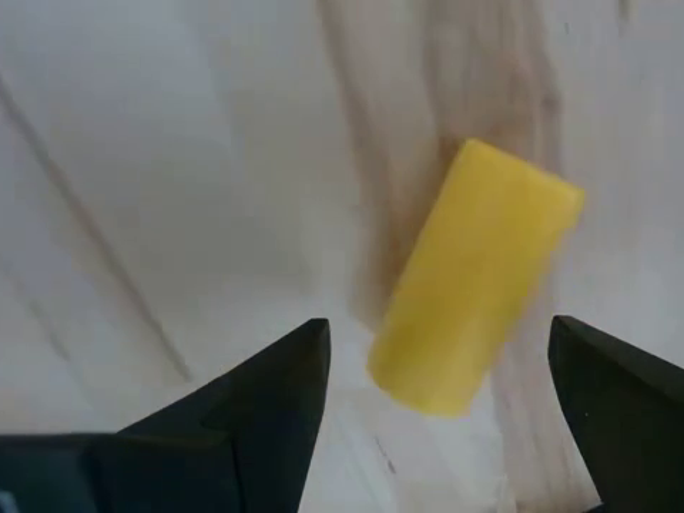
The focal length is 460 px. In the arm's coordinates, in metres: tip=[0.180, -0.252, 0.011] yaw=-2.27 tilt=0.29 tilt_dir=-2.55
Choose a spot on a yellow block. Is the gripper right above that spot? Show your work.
Yellow block: at (476, 271)
Spot straight below the gripper: (441, 338)
Error right in the image ≈ 0.006 m
Error up in the image ≈ 0.019 m
Image right, in the arm's axes = (cos(yaw), sin(yaw)) = (cos(-2.27), sin(-2.27)) = (-0.644, -0.765)
Image up, in the arm's axes = (-sin(yaw), cos(yaw)) = (0.765, -0.644)
Move = error right × image right + error up × image up = 0.006 × (-0.644, -0.765) + 0.019 × (0.765, -0.644) = (0.011, -0.017) m
Goal = tip + move = (0.180, -0.252) + (0.011, -0.017) = (0.191, -0.269) m
Distance to move = √(0.011² + (-0.017)²) = 0.02025 m
Lined up (within 0.02 m)? 0.02025 ≥ 0.02, so no
